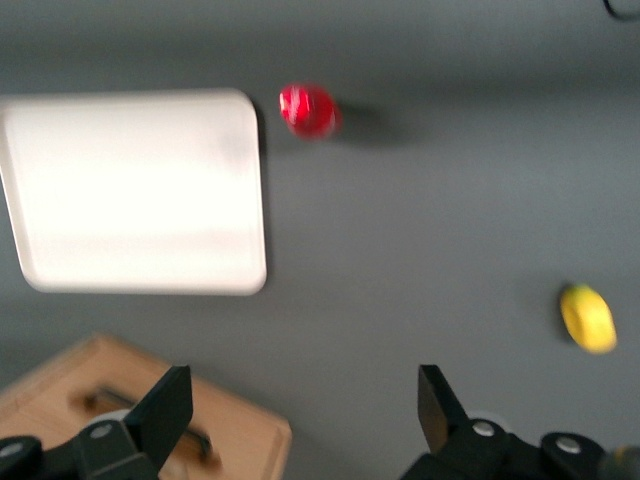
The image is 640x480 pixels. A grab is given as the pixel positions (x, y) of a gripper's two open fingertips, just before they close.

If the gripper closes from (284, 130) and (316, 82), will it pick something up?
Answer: Yes

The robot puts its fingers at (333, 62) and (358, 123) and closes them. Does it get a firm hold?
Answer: No

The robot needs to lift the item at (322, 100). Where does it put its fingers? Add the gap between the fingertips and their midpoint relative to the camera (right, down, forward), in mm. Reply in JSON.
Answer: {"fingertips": [[269, 129], [345, 104]], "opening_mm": 74, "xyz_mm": [-16, -113, 351]}

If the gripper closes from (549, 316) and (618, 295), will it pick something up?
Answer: Yes

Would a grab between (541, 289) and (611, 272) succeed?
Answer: No

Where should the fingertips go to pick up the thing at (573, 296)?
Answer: [[555, 317], [615, 314]]

